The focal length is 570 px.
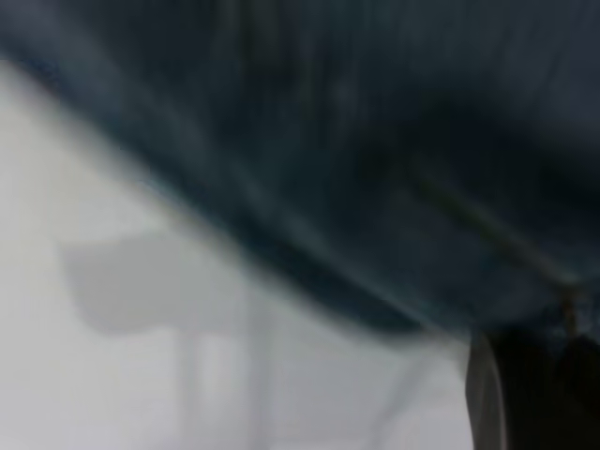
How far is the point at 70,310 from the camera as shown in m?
0.121

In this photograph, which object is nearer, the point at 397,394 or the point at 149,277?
the point at 149,277

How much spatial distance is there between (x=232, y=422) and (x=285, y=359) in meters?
0.026

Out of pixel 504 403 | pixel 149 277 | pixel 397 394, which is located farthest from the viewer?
pixel 397 394

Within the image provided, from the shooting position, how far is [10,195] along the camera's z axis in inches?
4.10

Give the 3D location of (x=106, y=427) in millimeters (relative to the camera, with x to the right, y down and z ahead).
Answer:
(-51, 50, 147)

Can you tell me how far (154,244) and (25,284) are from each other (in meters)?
0.026

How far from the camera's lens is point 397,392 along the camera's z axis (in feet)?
0.512

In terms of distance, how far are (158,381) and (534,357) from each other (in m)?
0.084

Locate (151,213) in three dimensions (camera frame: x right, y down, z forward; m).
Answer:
(-0.030, -0.004, 0.112)

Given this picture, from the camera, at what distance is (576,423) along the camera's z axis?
0.285ft

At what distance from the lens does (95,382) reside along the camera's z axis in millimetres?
136

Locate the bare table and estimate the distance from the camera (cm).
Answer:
(142, 375), 13.6 cm

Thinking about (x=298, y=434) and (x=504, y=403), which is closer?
(x=504, y=403)

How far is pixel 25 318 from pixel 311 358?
6.5 cm

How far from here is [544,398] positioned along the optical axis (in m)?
0.094

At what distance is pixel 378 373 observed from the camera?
150 millimetres

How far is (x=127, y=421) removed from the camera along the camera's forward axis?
147 mm

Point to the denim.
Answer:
(375, 142)
